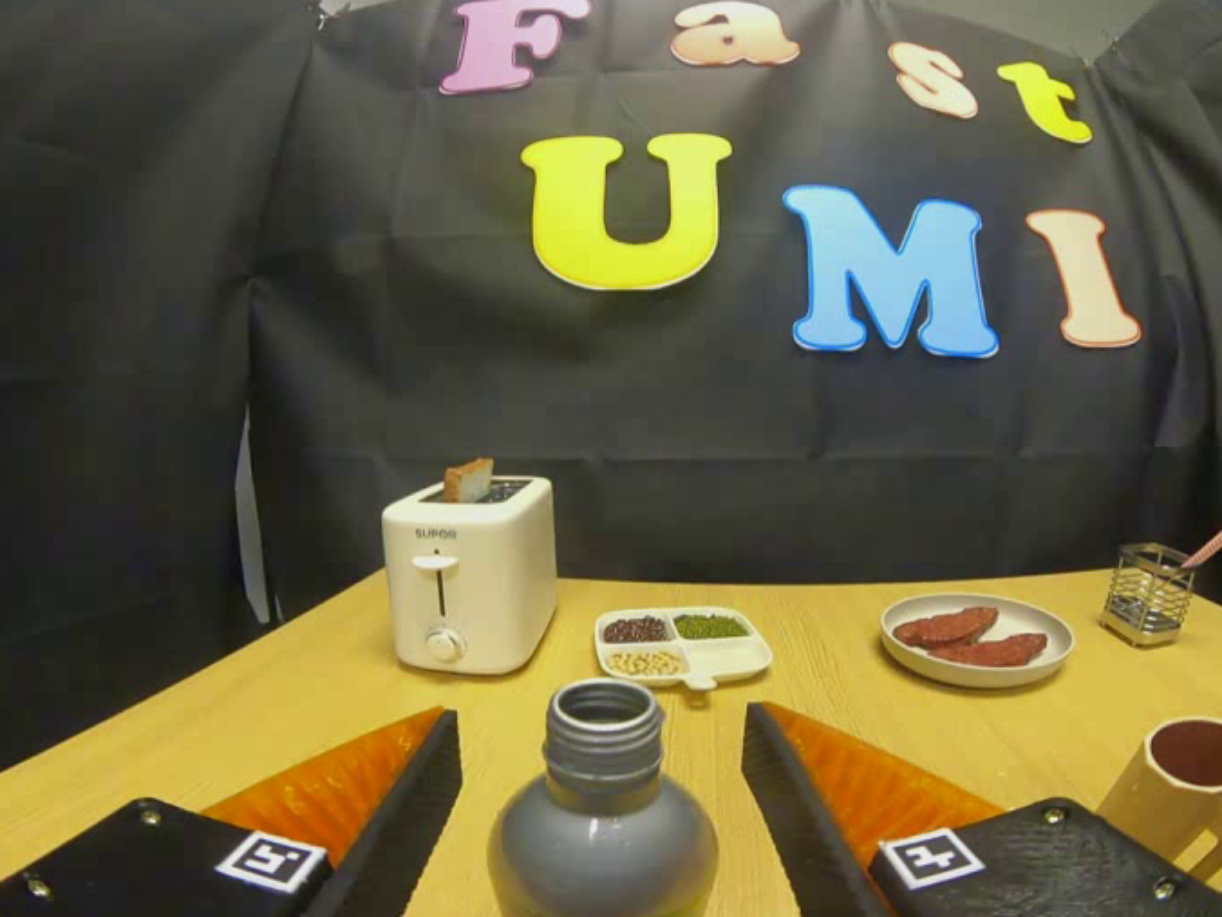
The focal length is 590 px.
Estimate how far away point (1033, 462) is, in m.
0.730
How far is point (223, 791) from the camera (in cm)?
26.9
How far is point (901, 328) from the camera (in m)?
0.736
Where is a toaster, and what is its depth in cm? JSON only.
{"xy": [472, 548], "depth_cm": 43.6}
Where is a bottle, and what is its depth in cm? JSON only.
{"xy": [601, 852], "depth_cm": 10.9}
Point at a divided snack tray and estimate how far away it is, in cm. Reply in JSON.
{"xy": [722, 657], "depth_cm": 49.1}
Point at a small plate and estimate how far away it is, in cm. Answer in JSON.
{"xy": [1018, 617], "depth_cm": 48.3}
